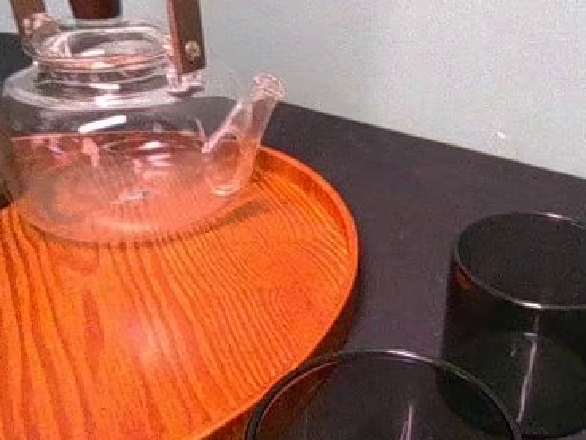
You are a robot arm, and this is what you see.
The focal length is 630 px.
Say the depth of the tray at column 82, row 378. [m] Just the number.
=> 0.258
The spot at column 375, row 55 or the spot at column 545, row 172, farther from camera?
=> spot at column 375, row 55
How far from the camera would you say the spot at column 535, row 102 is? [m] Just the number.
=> 0.421
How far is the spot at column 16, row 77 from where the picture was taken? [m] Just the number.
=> 0.363
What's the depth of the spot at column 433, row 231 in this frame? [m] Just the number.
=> 0.357
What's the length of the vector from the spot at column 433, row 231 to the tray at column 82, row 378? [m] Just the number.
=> 0.202
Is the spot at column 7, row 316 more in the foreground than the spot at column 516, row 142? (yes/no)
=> yes
